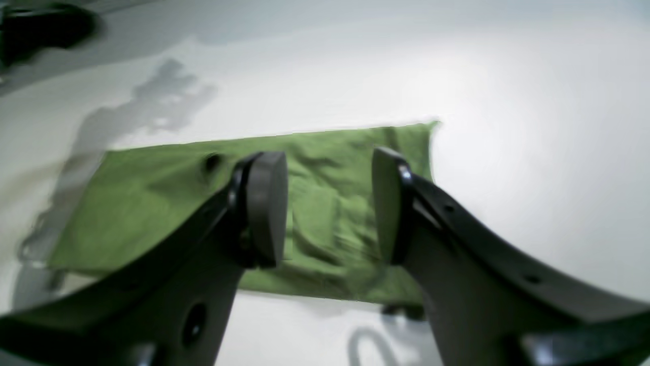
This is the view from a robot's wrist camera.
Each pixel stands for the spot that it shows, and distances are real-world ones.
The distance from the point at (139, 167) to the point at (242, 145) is fourteen centimetres.
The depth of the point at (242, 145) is thirty-five centimetres.
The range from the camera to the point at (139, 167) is thirty-six centimetres.
